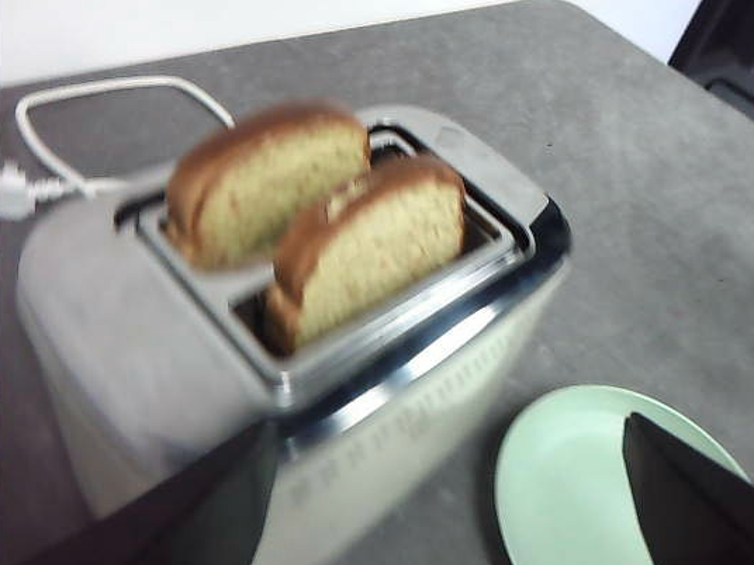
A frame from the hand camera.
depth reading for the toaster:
235 millimetres
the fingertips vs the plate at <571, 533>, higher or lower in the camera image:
higher
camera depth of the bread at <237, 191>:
275 millimetres
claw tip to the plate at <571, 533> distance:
344 millimetres
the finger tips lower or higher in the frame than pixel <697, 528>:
higher
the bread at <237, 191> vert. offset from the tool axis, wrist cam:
10 millimetres up
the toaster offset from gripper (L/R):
109 millimetres left
